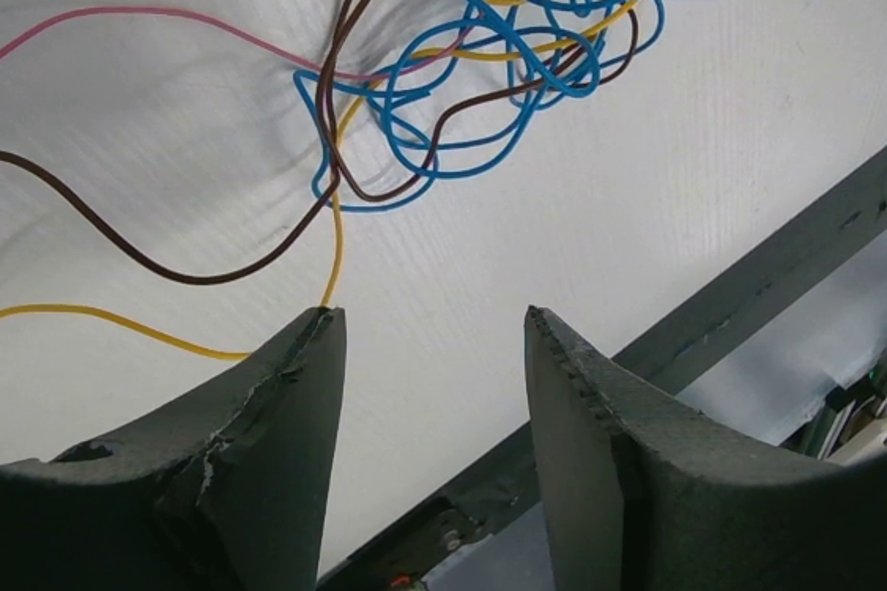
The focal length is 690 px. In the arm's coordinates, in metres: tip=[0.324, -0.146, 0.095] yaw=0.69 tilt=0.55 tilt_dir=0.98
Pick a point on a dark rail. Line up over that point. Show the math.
Dark rail: pixel (772, 263)
Where the gripper would land: (303, 148)
Offset right in the image ≈ 0.308 m
Offset up in the image ≈ -0.201 m
Image right, in the arm's axes = (cos(yaw), sin(yaw)) = (cos(0.69), sin(0.69)) = (0.771, 0.637)
Image up, in the arm's axes = (-sin(yaw), cos(yaw)) = (-0.637, 0.771)
Move = offset right × image right + offset up × image up = 0.308 × (0.771, 0.637) + (-0.201) × (-0.637, 0.771) = (0.366, 0.041) m
Goal = tip + move = (0.324, -0.146) + (0.366, 0.041) = (0.690, -0.105) m
Distance to move = √(0.366² + 0.041²) = 0.368 m
Lined up before moving (within 0.02 m)? 0.368 ≥ 0.02, so no
